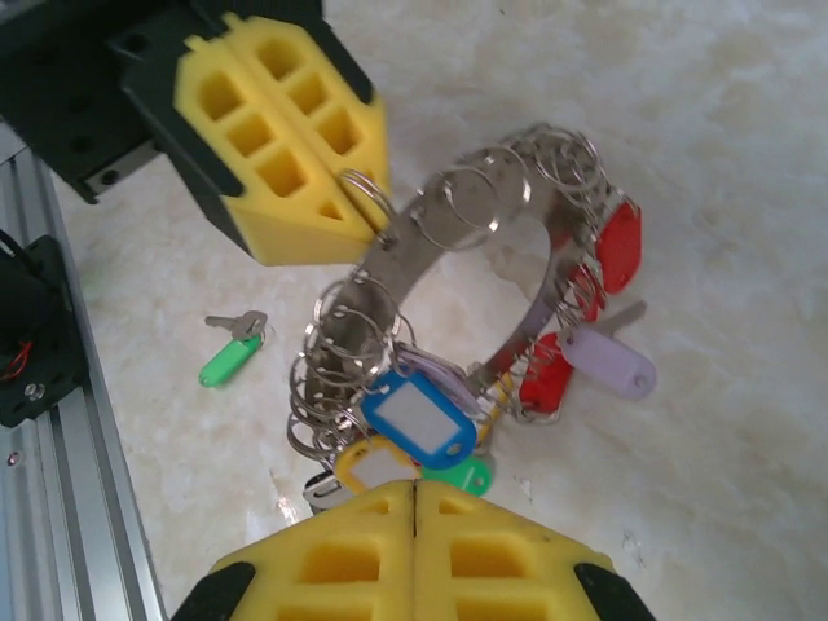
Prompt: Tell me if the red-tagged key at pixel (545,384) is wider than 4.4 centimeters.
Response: nope

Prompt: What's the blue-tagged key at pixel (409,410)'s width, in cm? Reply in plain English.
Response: A gripper closing on the blue-tagged key at pixel (409,410) needs an opening of about 2.2 centimeters.

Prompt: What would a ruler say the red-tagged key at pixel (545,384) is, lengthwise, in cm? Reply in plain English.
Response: A ruler laid along the red-tagged key at pixel (545,384) would read about 3.7 centimeters.

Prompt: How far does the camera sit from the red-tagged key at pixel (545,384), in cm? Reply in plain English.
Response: The image puts the red-tagged key at pixel (545,384) at a depth of 26.1 centimeters.

